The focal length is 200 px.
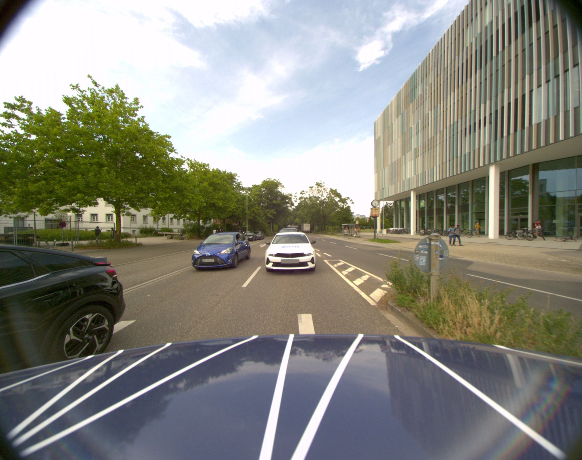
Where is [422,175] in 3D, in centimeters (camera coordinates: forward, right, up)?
(3264, 2084, 897)

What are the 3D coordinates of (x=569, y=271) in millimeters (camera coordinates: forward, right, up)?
(7688, 10446, -1491)

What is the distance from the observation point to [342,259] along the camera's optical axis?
11.1m

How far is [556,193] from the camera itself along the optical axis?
2055cm

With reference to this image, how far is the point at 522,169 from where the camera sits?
23600 mm

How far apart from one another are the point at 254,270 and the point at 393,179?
42.5 meters

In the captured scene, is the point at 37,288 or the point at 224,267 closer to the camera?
the point at 37,288

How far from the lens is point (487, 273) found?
7552 millimetres

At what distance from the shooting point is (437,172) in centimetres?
2968

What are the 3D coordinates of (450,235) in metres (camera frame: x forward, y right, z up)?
(16.64, 12.88, -0.29)

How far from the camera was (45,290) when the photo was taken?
84.5 inches

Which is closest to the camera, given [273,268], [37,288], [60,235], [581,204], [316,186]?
[37,288]

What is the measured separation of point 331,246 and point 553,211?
916 inches

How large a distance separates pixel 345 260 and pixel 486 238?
22.7 meters

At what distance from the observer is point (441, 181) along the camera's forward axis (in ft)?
98.8

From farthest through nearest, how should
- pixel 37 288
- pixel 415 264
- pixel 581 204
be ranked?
pixel 581 204 → pixel 415 264 → pixel 37 288

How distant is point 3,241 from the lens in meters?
15.4

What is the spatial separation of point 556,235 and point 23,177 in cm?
4253

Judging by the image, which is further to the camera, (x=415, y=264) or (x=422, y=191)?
(x=422, y=191)

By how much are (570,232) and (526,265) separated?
65.8 feet

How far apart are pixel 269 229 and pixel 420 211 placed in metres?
32.5

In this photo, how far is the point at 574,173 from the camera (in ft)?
63.8

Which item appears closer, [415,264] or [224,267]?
[415,264]
